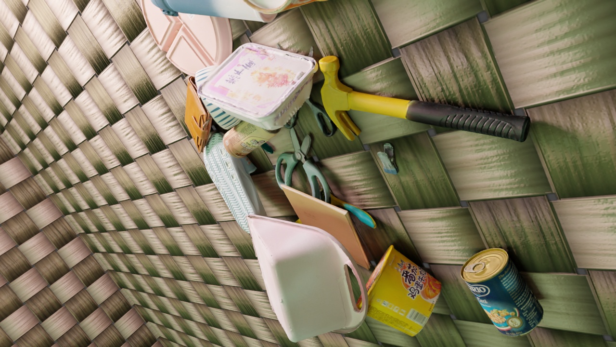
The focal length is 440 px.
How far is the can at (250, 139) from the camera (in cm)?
83.5
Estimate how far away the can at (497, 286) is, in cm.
66.8
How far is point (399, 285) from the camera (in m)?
0.734
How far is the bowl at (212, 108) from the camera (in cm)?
80.1
